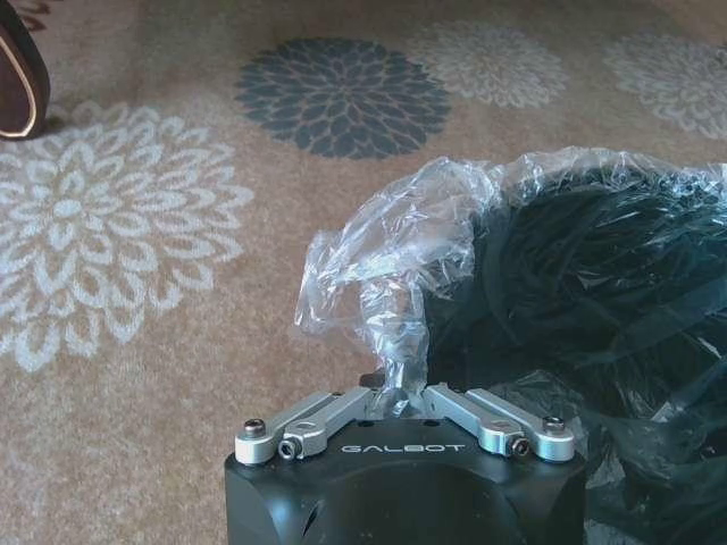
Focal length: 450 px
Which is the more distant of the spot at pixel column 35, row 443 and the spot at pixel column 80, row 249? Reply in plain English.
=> The spot at pixel column 80, row 249, it's more distant.
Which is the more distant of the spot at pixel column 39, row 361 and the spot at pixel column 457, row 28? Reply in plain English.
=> The spot at pixel column 457, row 28, it's more distant.
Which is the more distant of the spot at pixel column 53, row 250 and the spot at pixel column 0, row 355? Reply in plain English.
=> The spot at pixel column 53, row 250, it's more distant.
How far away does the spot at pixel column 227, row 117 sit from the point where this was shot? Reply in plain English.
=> 702 mm or so.
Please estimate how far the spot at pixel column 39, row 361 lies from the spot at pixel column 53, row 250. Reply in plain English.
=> Around 145 mm, point to point.
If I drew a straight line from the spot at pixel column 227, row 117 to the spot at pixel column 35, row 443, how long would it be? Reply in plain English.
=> roughly 510 mm
